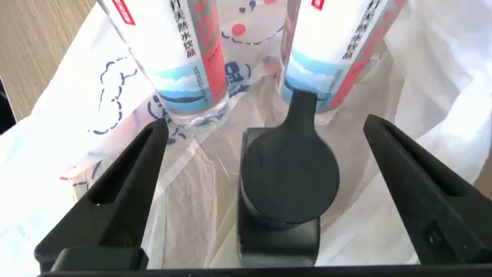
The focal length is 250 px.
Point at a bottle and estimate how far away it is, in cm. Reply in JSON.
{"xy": [167, 29], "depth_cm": 12.5}
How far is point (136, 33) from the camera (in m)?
0.13
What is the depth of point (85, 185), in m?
0.21
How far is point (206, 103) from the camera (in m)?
0.20
